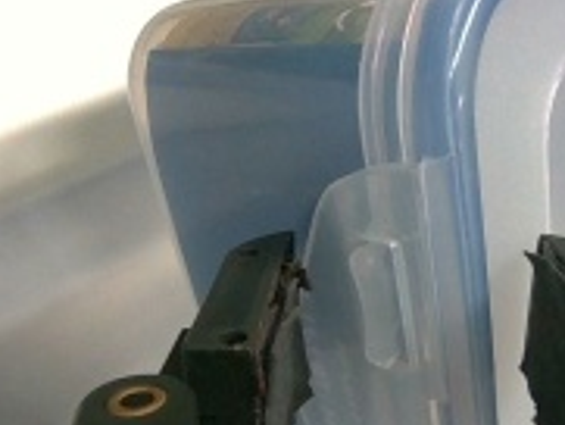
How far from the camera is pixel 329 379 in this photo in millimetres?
118

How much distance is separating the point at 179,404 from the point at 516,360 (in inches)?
2.49

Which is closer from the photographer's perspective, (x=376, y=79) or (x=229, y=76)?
(x=376, y=79)

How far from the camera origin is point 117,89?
0.211m

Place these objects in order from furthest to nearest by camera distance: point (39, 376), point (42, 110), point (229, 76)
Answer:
point (42, 110), point (39, 376), point (229, 76)

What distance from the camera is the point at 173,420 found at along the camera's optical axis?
0.067 meters

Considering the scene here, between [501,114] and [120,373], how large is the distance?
12.1cm

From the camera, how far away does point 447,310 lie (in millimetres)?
95

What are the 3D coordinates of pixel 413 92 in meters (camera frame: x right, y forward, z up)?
(0.017, 0.088, 0.015)

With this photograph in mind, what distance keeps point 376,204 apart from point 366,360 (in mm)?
28

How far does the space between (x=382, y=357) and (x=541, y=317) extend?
0.025 meters

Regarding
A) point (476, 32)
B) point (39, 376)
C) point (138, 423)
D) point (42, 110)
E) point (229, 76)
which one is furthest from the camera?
point (42, 110)

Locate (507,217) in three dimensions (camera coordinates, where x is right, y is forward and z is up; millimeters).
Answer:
(35, 102, -1)

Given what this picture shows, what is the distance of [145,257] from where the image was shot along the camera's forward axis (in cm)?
19.9

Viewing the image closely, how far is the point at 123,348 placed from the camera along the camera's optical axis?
181 millimetres

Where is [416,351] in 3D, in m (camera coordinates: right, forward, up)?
(0.020, 0.098, -0.021)

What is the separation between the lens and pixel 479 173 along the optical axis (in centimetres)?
9.3

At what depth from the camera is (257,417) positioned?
0.248ft

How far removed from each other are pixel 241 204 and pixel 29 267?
0.274 ft

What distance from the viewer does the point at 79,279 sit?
18.6 centimetres

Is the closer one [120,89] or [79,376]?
[79,376]

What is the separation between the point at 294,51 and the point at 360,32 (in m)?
0.011

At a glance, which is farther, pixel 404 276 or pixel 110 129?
pixel 110 129
